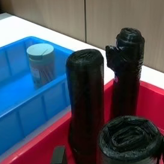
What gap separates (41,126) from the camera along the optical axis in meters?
0.398

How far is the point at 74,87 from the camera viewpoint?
0.259m

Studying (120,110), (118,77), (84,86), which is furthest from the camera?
(120,110)

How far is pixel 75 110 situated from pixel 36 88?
0.218 meters

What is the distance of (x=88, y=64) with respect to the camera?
24.5 cm

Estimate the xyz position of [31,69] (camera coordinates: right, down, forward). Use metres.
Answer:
(-0.093, -0.023, 0.454)

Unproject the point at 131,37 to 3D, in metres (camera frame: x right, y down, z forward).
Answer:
(0.067, -0.060, 0.309)

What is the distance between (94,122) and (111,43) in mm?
353

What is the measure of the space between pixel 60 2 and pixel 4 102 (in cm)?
33.6

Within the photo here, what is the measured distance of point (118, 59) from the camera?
319 millimetres

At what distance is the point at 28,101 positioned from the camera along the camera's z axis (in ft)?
1.143

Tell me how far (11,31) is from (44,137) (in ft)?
1.718

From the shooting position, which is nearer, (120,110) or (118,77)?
(118,77)

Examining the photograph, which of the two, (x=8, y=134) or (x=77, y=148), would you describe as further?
(x=8, y=134)

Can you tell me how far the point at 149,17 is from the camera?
489 mm

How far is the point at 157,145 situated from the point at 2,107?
34.0 centimetres

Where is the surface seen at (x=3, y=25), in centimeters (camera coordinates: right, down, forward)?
(-24.4, -18.1, 77.3)

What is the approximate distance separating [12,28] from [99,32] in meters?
0.299

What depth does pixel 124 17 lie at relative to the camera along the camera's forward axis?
53.4 cm

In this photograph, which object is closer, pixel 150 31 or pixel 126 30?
pixel 126 30

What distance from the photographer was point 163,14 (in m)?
0.465

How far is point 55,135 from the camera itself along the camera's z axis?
0.302m

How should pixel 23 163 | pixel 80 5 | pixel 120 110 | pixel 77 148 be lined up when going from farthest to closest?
pixel 80 5
pixel 120 110
pixel 77 148
pixel 23 163
